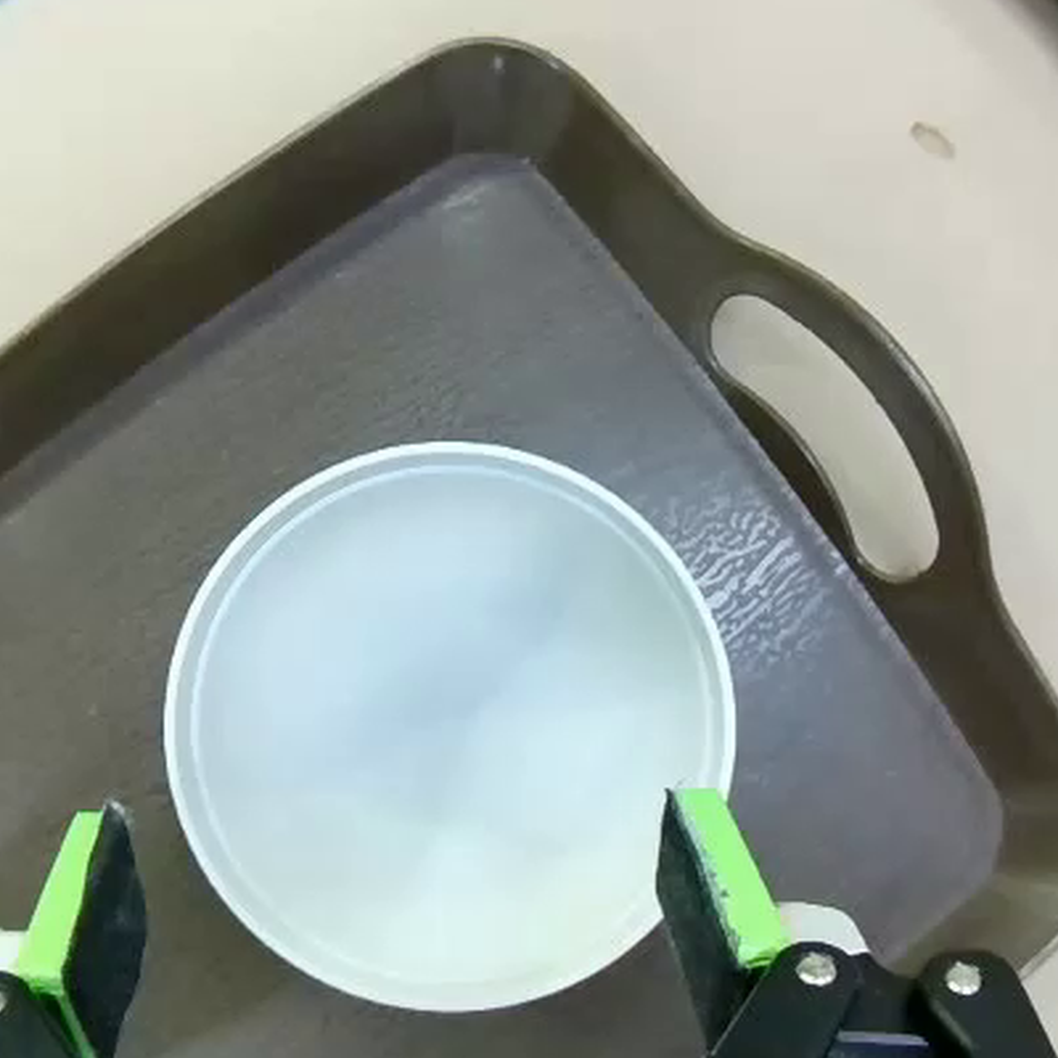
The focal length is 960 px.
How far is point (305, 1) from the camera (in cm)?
27.2
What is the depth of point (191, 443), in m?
0.250
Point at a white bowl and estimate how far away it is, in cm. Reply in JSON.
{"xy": [450, 673], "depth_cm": 22.7}
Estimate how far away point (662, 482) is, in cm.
24.1
